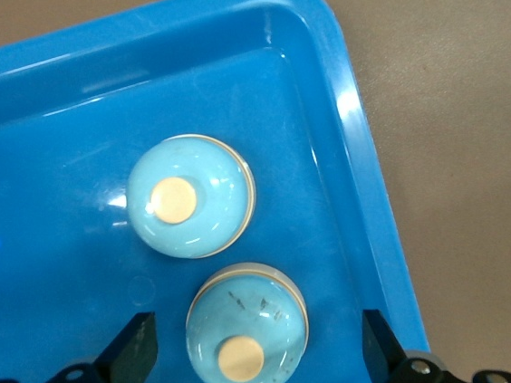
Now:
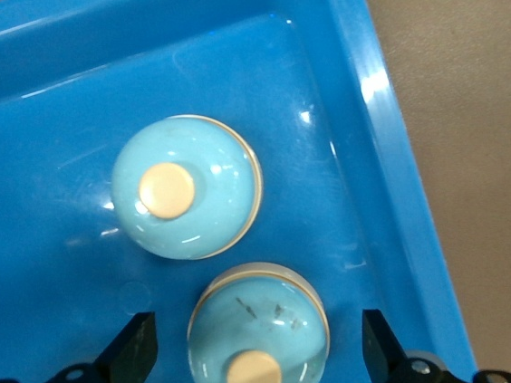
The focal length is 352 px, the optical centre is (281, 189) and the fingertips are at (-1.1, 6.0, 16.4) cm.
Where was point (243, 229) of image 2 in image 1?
[237, 233]
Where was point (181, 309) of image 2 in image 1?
[182, 300]
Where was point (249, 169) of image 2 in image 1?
[243, 182]
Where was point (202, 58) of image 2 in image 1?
[205, 84]
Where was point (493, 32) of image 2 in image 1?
[459, 69]
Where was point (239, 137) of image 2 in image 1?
[235, 153]
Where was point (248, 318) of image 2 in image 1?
[237, 309]
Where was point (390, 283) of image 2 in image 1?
[362, 284]
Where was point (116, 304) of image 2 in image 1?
[125, 295]
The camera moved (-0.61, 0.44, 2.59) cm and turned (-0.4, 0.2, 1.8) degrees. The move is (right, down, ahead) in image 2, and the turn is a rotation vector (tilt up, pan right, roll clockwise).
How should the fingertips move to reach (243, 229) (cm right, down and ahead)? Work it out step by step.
In image 1: (237, 233)
Lens distortion: small
With the camera's turn undone = (237, 233) rotated by (0.4, -0.2, -1.8) degrees = (237, 232)
Shift in x = 237 - 243 = -6 px, too small to triangulate
Estimated depth ≈ 15.1 cm
Right of the camera = (x - centre x) · depth / focal length = (243 - 281) · 15.1 / 352 = -1.6 cm
Down from the camera = (y - centre y) · depth / focal length = (229 - 189) · 15.1 / 352 = 1.7 cm
Offset = (right, down, depth) - fingertips = (-1.6, 1.7, 15.1) - (-1.1, 6.0, 16.4) = (-0.5, -4.3, -1.3) cm
Between the fingers? no
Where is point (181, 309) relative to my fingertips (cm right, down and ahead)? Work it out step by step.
In image 1: (182, 300)
Lens distortion: small
With the camera's turn undone = (182, 300) rotated by (0.4, -0.2, -1.8) degrees = (184, 300)
Shift in y = 300 - 309 = -9 px, too small to triangulate
Estimated depth ≈ 17.4 cm
Right of the camera = (x - centre x) · depth / focal length = (181 - 281) · 17.4 / 352 = -4.9 cm
Down from the camera = (y - centre y) · depth / focal length = (309 - 189) · 17.4 / 352 = 5.9 cm
Offset = (right, down, depth) - fingertips = (-4.9, 5.9, 17.4) - (-1.1, 6.0, 16.4) = (-3.8, -0.1, 1.0) cm
Between the fingers? maybe
